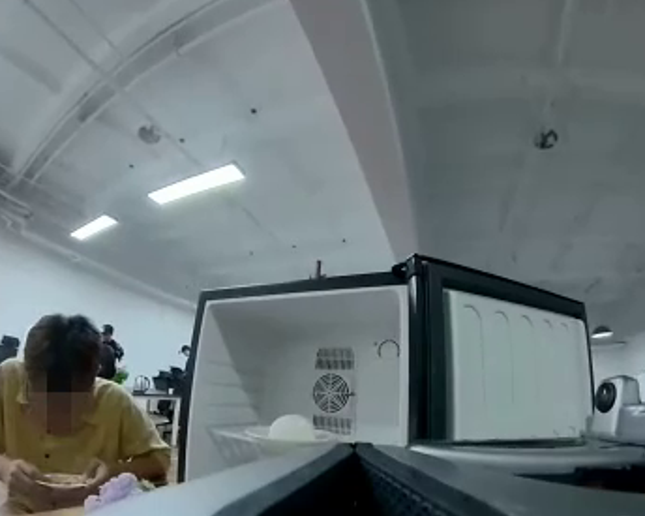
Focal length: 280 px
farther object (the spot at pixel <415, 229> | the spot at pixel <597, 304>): The spot at pixel <597, 304>
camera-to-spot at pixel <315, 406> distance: 1.8 ft
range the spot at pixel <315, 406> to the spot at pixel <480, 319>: 1.3 ft
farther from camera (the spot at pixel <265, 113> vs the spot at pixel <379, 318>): The spot at pixel <265, 113>
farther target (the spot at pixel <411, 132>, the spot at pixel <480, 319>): The spot at pixel <411, 132>
